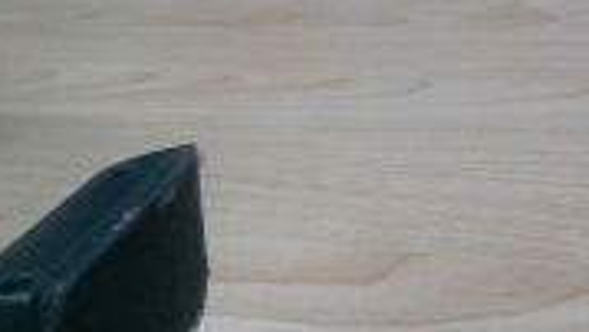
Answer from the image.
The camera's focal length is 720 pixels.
Question: Give the depth of the point at column 357, row 304 relative to the camera. I need it in centimeters.
Answer: I'd say 18.4 centimeters.

Question: Give the depth of the point at column 281, row 57 relative to the camera. I need it in centimeters.
Answer: I'd say 31.4 centimeters.

Question: Give the depth of the point at column 261, row 320 relative to the camera. I need it in centimeters.
Answer: I'd say 18.7 centimeters.

